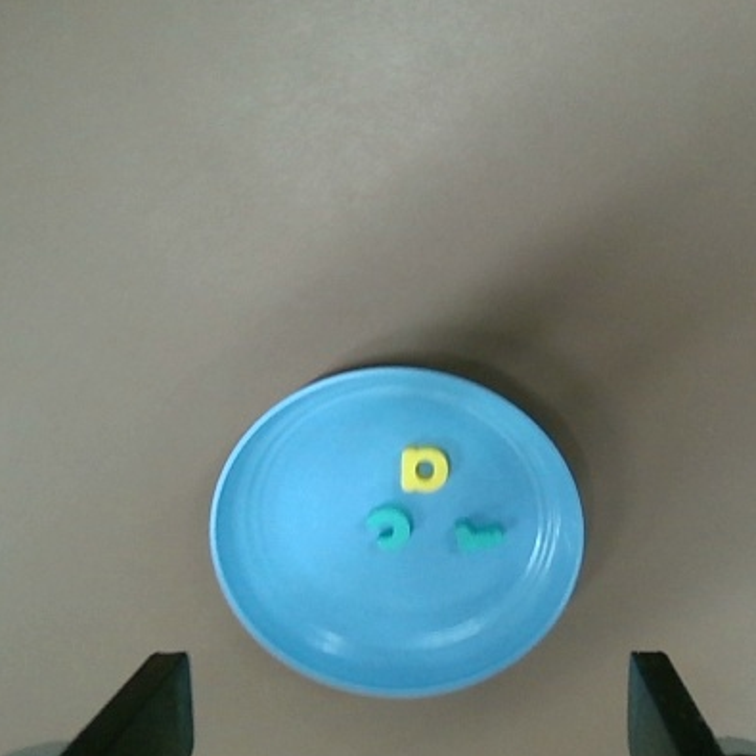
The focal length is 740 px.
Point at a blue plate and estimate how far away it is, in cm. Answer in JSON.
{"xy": [400, 527], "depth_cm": 40.4}
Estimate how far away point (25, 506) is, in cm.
40.6
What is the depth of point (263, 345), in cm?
38.3
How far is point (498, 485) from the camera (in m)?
0.40
